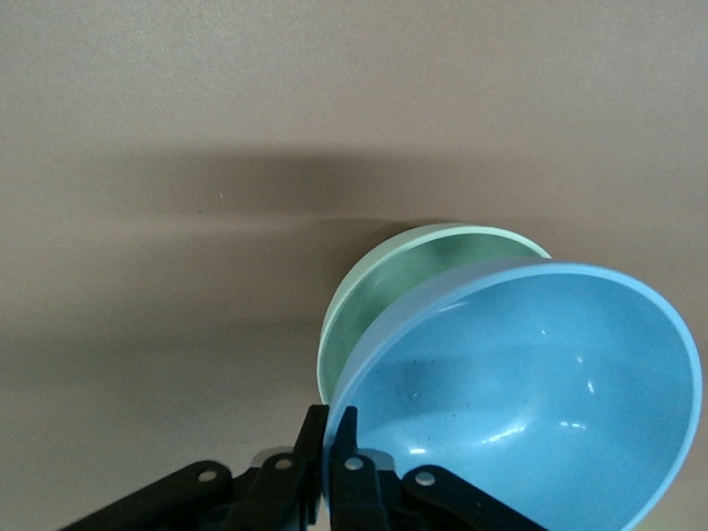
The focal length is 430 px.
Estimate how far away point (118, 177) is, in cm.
19.8
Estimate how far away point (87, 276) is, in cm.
21.2
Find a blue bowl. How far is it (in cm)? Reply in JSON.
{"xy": [537, 376], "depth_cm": 17.6}
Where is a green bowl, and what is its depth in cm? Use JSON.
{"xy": [468, 248], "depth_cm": 23.0}
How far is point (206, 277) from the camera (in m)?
0.226
